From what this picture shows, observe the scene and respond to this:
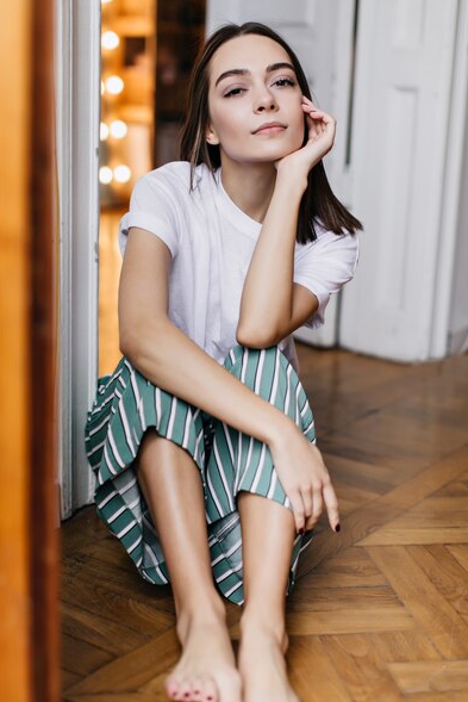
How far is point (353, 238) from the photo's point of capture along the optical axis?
1.77 m

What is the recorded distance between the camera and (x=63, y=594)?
62.8 inches

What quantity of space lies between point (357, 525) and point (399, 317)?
1472 mm

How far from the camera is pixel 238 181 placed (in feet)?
5.67

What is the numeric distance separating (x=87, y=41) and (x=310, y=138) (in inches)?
17.0

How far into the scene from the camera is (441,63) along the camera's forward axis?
3107 millimetres

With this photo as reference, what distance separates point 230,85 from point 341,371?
1.60 meters

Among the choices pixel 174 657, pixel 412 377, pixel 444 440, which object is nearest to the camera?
pixel 174 657

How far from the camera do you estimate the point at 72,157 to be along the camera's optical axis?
173 cm

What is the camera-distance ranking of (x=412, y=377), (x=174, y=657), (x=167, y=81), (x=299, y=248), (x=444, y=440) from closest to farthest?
(x=174, y=657)
(x=299, y=248)
(x=444, y=440)
(x=412, y=377)
(x=167, y=81)

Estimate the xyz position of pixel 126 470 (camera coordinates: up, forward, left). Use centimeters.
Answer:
(-19, 157, 17)

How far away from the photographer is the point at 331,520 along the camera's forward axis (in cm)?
141

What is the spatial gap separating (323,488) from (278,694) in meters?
0.31

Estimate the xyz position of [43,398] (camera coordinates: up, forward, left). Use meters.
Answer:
(-0.04, 0.81, 0.16)

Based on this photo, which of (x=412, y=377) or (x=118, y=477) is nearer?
(x=118, y=477)

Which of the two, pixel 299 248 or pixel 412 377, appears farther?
pixel 412 377

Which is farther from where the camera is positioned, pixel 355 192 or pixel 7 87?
pixel 355 192

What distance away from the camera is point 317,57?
333cm

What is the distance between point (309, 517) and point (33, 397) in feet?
2.27

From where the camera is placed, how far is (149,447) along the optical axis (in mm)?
1474

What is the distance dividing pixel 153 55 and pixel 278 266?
5044 mm

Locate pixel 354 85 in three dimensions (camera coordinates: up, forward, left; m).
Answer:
(0.90, 3.30, -0.41)

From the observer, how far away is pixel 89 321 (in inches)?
72.5
